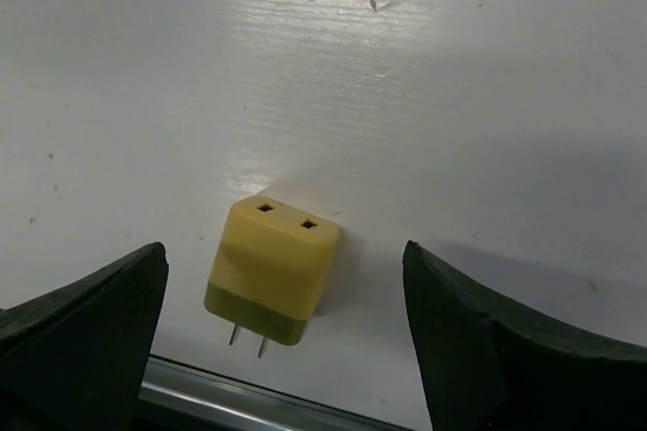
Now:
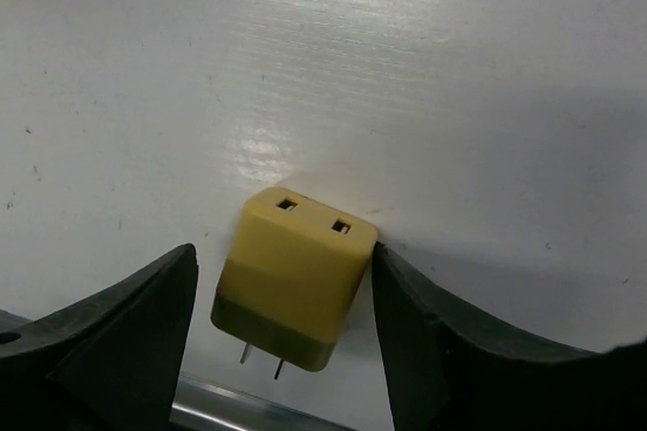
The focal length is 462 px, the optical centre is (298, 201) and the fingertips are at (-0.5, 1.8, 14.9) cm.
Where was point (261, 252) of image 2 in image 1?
[245, 246]
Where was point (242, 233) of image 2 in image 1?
[228, 231]
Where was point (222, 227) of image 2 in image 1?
[213, 231]
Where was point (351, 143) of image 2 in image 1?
[316, 158]
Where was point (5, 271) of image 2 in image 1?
[25, 278]
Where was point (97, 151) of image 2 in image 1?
[109, 171]
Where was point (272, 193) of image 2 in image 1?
[254, 200]
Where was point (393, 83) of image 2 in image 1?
[347, 110]
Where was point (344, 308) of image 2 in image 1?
[314, 290]
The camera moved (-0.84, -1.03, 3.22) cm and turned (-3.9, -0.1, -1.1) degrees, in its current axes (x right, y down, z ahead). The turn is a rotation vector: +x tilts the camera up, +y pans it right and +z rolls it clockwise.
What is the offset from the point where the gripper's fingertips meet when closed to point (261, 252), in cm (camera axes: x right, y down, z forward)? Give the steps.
In image 1: (245, 246)
Lens distortion: small
With the camera's turn undone = (245, 246) rotated by (3.9, 0.1, 1.1) degrees = (245, 213)
Parallax in y = 213 − 252 = -39 px
Pixels from centre = 213 − 201 = 12 px
Depth = (focal length × move down − pixels from centre × move ahead) ÷ parallax = (462 × (-1.03) − 12 × 3.22) ÷ (-39) = (-475.86 − 38.64) ÷ (-39) = -514.5 ÷ (-39) = 13.2 cm
Right of the camera = (x − centre x) × depth ÷ focal length = (261 − 298) × 13.2 ÷ 462 = -1.1 cm
Down from the camera = (y − centre y) × depth ÷ focal length = (252 − 201) × 13.2 ÷ 462 = 1.5 cm
From the fingertips = (right, down, depth) − fingertips = (-1.1, 1.5, 13.2) − (-0.5, 1.8, 14.9) = (-0.6, -0.3, -1.7) cm
Between the fingers? maybe
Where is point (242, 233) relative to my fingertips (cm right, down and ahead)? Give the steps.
In image 1: (228, 231)
Lens distortion: small
With the camera's turn undone = (228, 231) rotated by (3.9, 0.1, 1.1) degrees = (229, 198)
Parallax in y = 198 − 233 = -35 px
Pixels from centre = 198 − 201 = -3 px
Depth = (focal length × move down − pixels from centre × move ahead) ÷ parallax = (462 × (-1.03) − (-3) × 3.22) ÷ (-35) = (-475.86 − (-9.66)) ÷ (-35) = -466.2 ÷ (-35) = 13.3 cm
Right of the camera = (x − centre x) × depth ÷ focal length = (242 − 298) × 13.3 ÷ 462 = -1.6 cm
Down from the camera = (y − centre y) × depth ÷ focal length = (233 − 201) × 13.3 ÷ 462 = 0.9 cm
From the fingertips = (right, down, depth) − fingertips = (-1.6, 0.9, 13.3) − (-0.5, 1.8, 14.9) = (-1.1, -0.9, -1.6) cm
Between the fingers? no
